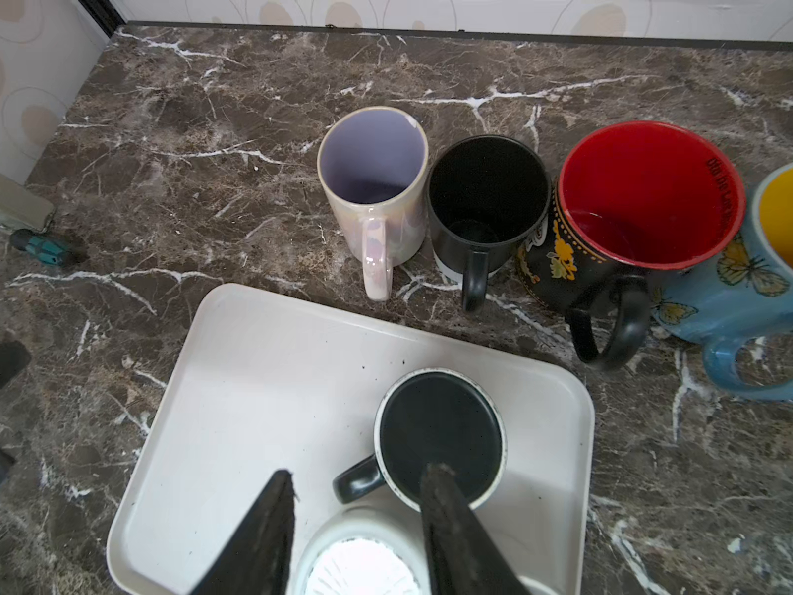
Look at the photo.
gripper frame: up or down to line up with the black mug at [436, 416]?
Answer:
It's down in the gripper's frame.
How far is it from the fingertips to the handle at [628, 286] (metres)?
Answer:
Around 0.213 metres to the handle at [628, 286].
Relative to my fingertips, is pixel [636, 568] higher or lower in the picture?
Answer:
Pixel [636, 568] is lower in the picture.
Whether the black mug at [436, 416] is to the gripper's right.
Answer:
Yes
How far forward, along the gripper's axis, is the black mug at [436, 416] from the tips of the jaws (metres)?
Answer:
Roughly 0.091 metres.
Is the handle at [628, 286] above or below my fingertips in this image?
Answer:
In the image, the handle at [628, 286] is above the fingertips.
